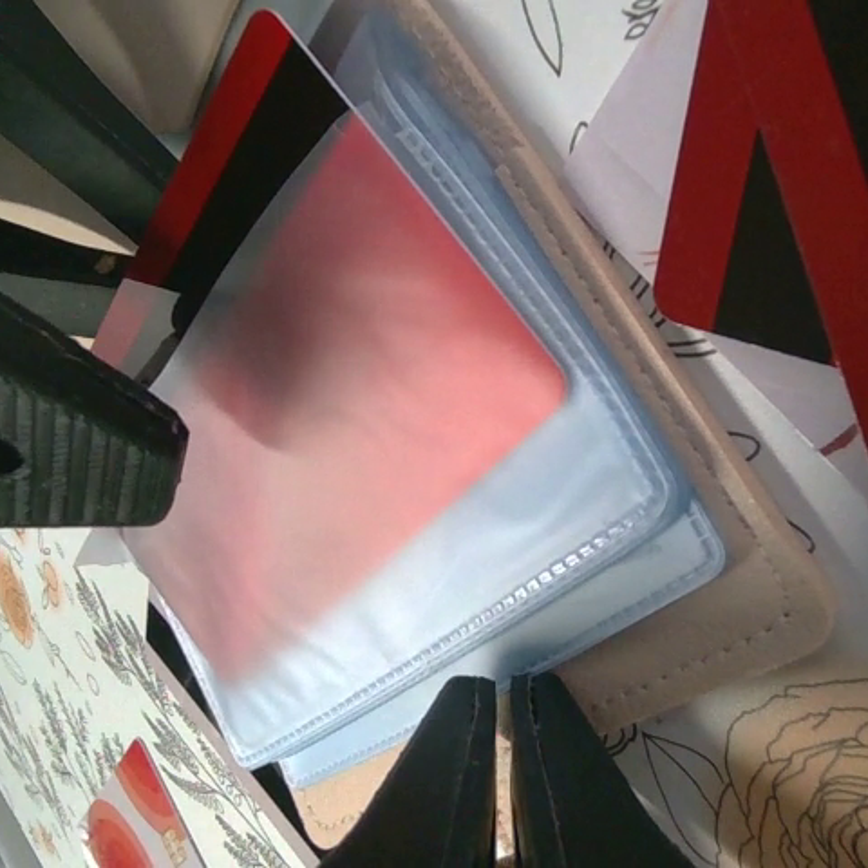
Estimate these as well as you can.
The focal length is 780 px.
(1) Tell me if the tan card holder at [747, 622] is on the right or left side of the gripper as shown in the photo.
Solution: right
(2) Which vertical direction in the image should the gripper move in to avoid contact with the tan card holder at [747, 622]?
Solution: down
